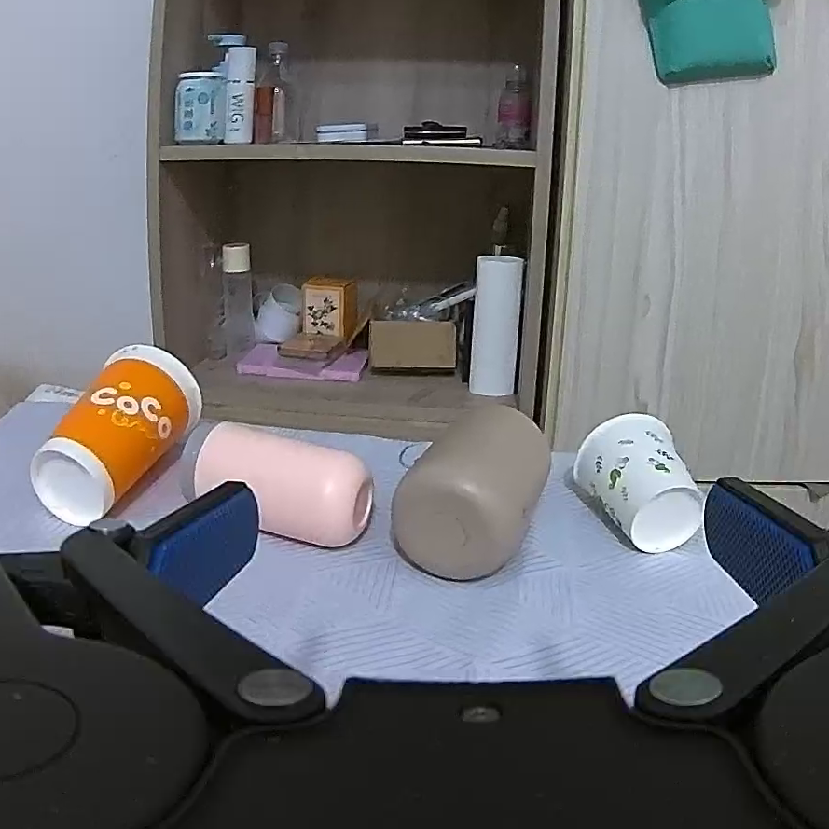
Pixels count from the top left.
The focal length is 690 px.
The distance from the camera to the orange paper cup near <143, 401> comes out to 42.9 centimetres.
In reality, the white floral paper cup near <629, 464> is 5.7 centimetres wide.
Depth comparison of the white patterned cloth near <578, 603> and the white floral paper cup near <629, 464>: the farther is the white floral paper cup.
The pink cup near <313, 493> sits 38.0 centimetres from the camera.
